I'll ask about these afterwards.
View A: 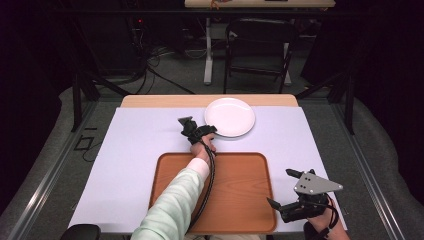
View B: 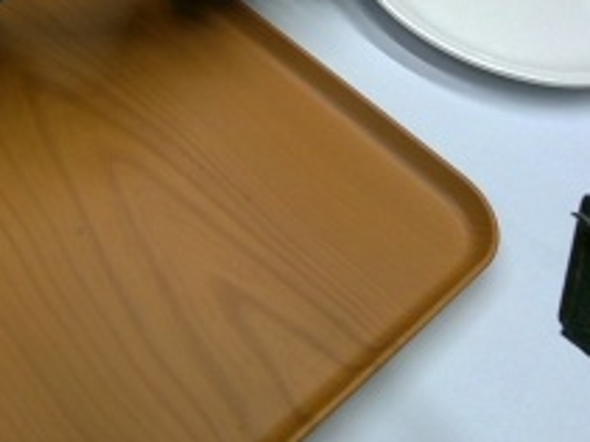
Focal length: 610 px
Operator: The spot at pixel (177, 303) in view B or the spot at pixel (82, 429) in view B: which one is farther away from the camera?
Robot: spot at pixel (177, 303) in view B
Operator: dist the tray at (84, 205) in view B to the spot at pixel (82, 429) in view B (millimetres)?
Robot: 89
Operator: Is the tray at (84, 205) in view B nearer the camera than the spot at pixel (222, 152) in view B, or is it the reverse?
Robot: tray at (84, 205) in view B
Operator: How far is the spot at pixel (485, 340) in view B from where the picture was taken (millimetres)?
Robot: 251
